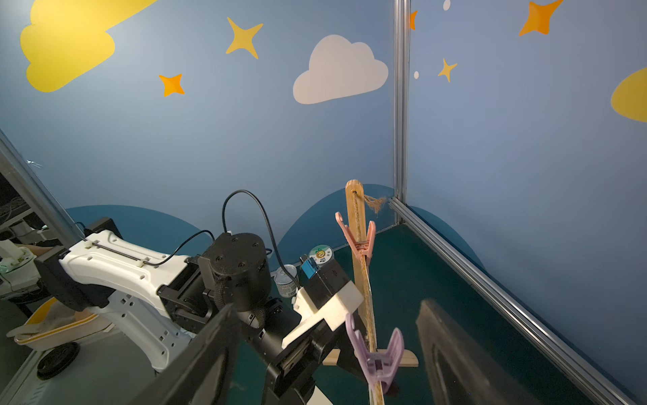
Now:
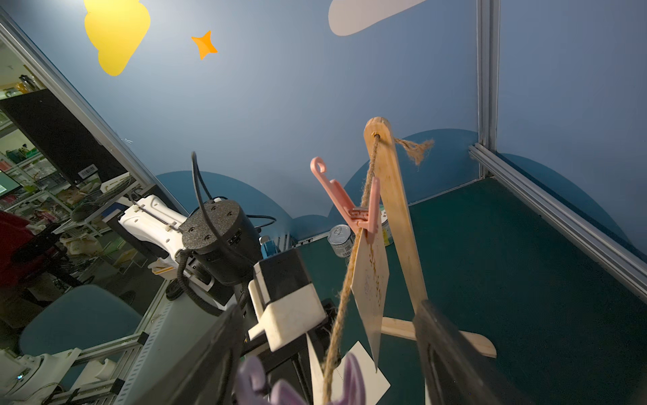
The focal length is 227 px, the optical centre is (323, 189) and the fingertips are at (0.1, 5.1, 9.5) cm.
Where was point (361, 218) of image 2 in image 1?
[363, 248]
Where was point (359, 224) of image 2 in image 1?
[362, 252]
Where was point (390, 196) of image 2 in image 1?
[364, 235]
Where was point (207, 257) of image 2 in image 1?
[237, 283]
